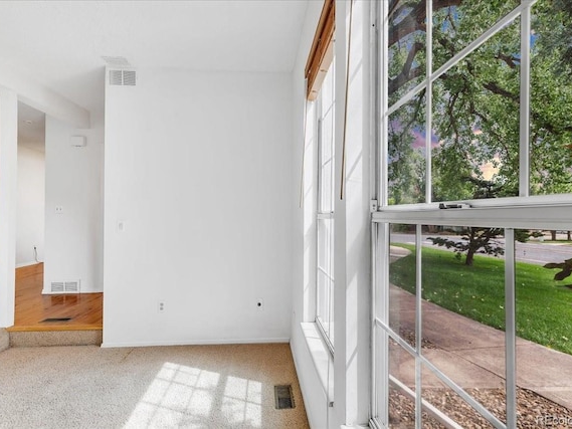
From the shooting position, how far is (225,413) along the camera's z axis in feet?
6.77

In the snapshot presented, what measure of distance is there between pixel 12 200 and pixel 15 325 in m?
1.18

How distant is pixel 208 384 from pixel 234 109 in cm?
242

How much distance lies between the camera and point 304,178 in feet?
7.88

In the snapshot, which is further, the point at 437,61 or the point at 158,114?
the point at 158,114

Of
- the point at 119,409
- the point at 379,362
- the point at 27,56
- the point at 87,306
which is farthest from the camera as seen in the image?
the point at 87,306

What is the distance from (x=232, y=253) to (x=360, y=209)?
7.23 ft

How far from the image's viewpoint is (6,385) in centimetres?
234

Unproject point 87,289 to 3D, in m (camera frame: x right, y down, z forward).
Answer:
(-2.57, 0.98, 4.21)

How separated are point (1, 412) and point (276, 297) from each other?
6.94 ft

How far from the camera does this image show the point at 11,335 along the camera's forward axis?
297 centimetres

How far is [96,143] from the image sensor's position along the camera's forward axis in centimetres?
427

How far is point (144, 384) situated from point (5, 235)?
195 cm

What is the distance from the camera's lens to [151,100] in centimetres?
310

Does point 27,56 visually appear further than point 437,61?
Yes

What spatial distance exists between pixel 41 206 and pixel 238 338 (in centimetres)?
535

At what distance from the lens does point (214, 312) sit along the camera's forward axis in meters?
3.16

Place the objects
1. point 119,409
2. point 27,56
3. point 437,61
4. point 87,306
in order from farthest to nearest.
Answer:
point 87,306 → point 27,56 → point 119,409 → point 437,61

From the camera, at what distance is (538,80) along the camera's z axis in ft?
1.72

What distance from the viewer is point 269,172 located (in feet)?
10.6

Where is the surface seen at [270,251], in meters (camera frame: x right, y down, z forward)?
(-0.15, 0.37, 3.23)

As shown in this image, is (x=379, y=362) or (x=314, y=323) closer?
(x=379, y=362)

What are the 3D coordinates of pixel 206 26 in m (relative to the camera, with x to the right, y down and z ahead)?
(-0.59, -1.39, 2.41)
